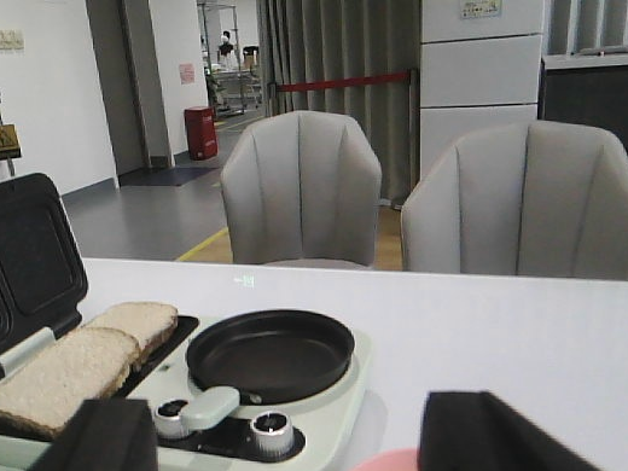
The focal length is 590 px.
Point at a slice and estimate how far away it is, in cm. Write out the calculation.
Position in the image: (87, 365)
Edge pixels: (10, 421), (126, 334)
Size in pixels = sqrt((126 - 10)^2 + (421 - 334)^2) = 145 px
True size: about 13.1 cm
Distance from the camera = focal length * true size / size in pixels = 590 * 13.1 / 145 = 53.3 cm
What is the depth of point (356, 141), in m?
1.763
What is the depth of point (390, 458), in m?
0.433
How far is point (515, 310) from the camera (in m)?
0.781
